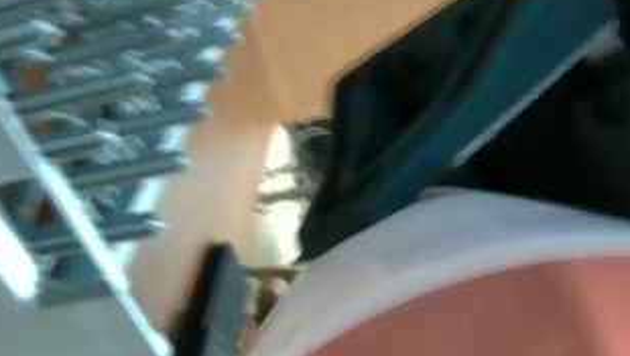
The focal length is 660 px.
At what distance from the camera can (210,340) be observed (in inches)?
20.13

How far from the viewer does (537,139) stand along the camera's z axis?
14.9 centimetres

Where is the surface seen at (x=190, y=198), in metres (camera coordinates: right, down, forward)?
(-0.111, 0.019, 0.589)

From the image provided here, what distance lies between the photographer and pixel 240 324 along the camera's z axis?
1.904 ft

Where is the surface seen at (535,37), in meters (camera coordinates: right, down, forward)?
(0.045, -0.028, 0.135)

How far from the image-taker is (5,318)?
0.913 ft

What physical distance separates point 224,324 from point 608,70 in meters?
0.452

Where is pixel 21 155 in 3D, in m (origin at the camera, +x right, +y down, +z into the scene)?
(-0.101, -0.008, 0.227)

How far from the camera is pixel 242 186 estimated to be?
2.379 feet

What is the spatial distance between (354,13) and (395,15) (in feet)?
0.169

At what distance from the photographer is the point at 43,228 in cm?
25.7

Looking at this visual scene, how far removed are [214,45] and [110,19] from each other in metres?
0.077

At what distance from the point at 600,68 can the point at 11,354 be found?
271mm

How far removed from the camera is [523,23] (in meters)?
0.132

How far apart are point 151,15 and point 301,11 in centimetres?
44.8

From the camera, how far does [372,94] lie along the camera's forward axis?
0.149 metres

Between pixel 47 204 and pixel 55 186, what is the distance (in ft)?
0.037

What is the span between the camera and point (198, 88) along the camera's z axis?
17.13 inches

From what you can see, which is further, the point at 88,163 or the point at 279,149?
the point at 279,149
